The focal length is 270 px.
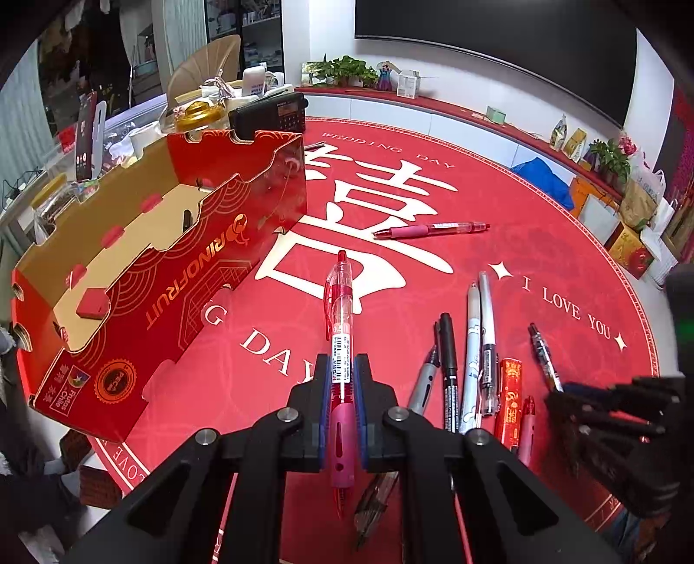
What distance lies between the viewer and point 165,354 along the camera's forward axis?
0.517ft

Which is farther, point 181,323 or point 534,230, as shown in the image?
point 534,230

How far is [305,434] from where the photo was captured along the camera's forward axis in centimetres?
7.5

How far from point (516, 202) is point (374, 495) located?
0.41 m

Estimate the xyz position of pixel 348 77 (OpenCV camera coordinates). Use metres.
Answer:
(0.061, -1.595, 1.449)

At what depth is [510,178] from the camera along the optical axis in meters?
0.37

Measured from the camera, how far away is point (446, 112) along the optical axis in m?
1.20

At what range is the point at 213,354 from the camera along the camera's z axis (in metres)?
0.18

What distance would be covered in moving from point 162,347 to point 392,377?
6.31 inches

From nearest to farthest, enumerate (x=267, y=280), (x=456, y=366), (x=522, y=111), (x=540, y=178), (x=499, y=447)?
(x=499, y=447) → (x=456, y=366) → (x=267, y=280) → (x=540, y=178) → (x=522, y=111)

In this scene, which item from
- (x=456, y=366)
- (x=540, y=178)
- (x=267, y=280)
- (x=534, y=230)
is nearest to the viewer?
(x=456, y=366)

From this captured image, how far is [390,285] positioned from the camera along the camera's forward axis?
0.22 m

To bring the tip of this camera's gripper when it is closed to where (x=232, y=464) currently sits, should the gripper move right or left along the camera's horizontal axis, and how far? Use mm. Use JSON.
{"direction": "left", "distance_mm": 33}

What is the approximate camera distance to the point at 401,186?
31.9 cm

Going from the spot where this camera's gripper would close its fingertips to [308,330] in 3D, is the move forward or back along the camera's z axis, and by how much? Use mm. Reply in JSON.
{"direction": "forward", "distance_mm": 62}

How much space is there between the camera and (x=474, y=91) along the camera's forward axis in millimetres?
1204

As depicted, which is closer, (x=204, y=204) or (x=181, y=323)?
(x=204, y=204)

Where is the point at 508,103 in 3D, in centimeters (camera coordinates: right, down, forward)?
(110.1, -126.9, 113.2)

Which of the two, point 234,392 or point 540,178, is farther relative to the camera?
point 540,178

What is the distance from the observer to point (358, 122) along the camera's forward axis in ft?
1.65

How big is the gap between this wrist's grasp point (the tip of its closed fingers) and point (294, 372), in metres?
0.06

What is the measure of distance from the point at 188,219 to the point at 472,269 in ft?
1.00

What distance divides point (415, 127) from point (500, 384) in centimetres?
169.7

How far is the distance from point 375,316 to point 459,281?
88mm

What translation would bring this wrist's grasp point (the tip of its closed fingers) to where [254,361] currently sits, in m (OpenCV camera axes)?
(-0.060, 0.010, 0.046)

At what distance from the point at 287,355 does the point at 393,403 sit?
0.351 ft

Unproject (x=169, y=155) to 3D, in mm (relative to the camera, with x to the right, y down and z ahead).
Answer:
(-254, -210, 294)
